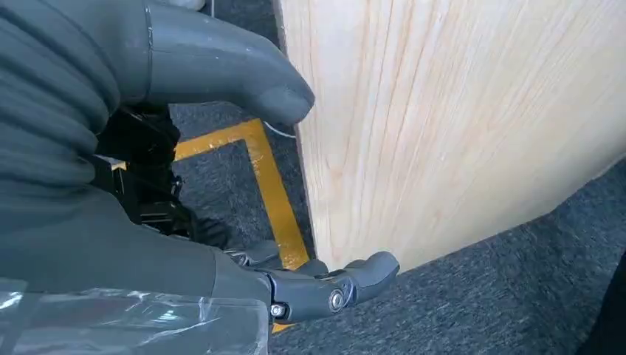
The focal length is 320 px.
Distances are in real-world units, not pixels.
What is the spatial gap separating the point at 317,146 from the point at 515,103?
193 millimetres

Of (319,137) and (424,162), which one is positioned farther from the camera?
(424,162)

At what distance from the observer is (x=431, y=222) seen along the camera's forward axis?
19.07 inches

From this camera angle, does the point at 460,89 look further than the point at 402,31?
Yes

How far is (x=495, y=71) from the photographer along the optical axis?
0.240 meters

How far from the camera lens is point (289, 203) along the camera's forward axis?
79.5 centimetres

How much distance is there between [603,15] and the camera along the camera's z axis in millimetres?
233

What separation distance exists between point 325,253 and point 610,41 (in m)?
0.354

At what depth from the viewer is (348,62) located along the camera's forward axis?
183mm

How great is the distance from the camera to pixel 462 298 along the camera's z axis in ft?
2.183

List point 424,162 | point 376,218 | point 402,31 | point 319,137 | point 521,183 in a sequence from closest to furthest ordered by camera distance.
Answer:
point 402,31 < point 319,137 < point 424,162 < point 376,218 < point 521,183

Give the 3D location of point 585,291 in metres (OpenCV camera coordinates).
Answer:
(0.569, 0.233, 0.663)

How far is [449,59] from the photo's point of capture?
0.211 metres

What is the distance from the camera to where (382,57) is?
0.189 meters

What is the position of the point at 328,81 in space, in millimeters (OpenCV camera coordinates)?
(9, -58, 190)

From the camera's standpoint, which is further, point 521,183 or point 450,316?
point 450,316

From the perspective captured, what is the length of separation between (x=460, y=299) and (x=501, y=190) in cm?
29.9

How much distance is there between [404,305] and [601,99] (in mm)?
487

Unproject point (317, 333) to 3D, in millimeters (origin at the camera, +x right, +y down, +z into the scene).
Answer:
(9, 309, 642)

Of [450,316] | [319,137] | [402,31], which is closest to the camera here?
[402,31]

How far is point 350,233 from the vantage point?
15.76 inches

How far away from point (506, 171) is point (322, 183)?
29.0cm

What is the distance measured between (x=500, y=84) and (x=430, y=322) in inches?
21.24
